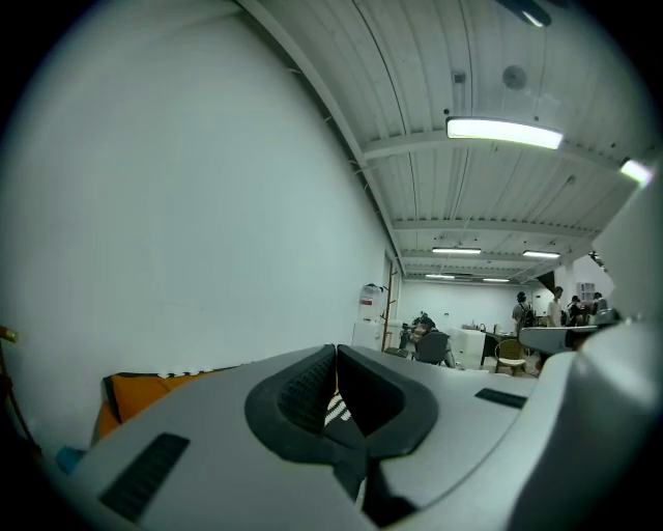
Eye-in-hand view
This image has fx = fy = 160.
Operator: How far apart, point to point, are point (x=307, y=124) and point (x=401, y=238) in m?
Robot: 3.35 m
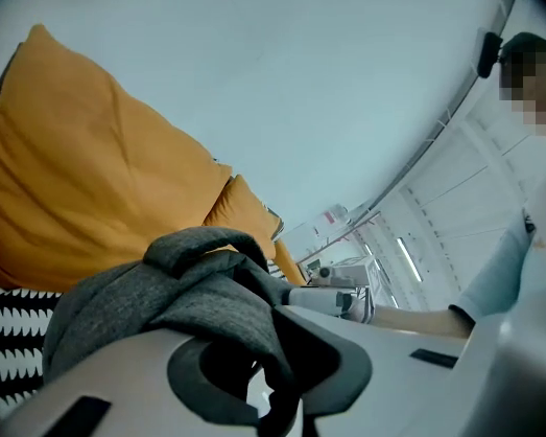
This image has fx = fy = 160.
Operator: How far apart, point to point, are point (x=349, y=153) and point (x=343, y=107) in m?
Robot: 0.42 m
